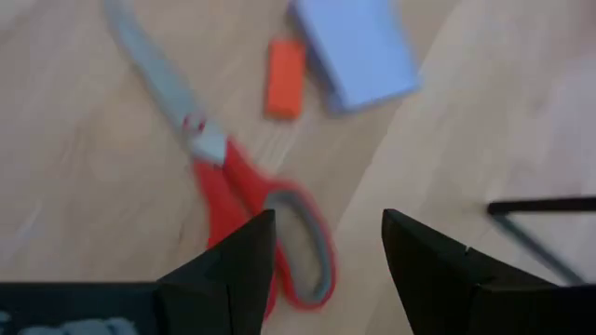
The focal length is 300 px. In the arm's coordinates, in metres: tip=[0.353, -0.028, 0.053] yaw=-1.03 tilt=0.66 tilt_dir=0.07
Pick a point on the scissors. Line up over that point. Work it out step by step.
Scissors: at (230, 181)
Where the gripper would land: (280, 226)
Offset right in the picture ≈ -0.029 m
Offset up in the picture ≈ 0.022 m
Picture right, in the arm's axes = (cos(yaw), sin(yaw)) = (cos(-1.03), sin(-1.03)) = (0.515, -0.857)
Picture up, in the arm's axes = (-sin(yaw), cos(yaw)) = (0.857, 0.515)
Move = offset right * picture right + offset up * picture up = -0.029 * (0.515, -0.857) + 0.022 * (0.857, 0.515) = (0.004, 0.036) m
Goal = tip + move = (0.353, -0.028) + (0.004, 0.036) = (0.357, 0.008) m
Distance to move = sqrt(0.004^2 + 0.036^2) = 0.036 m
Lined up already (within 0.02 m)? 0.036 >= 0.02, so no
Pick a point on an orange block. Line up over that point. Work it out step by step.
Orange block: at (286, 50)
Where the gripper would land: (280, 226)
Offset right in the picture ≈ -0.002 m
Offset up in the picture ≈ 0.102 m
Picture right, in the arm's axes = (cos(yaw), sin(yaw)) = (cos(-1.03), sin(-1.03)) = (0.515, -0.857)
Picture up, in the arm's axes = (-sin(yaw), cos(yaw)) = (0.857, 0.515)
Move = offset right * picture right + offset up * picture up = -0.002 * (0.515, -0.857) + 0.102 * (0.857, 0.515) = (0.086, 0.054) m
Goal = tip + move = (0.353, -0.028) + (0.086, 0.054) = (0.439, 0.026) m
Distance to move = sqrt(0.086^2 + 0.054^2) = 0.102 m
Lined up already (within 0.02 m)? 0.102 >= 0.02, so no
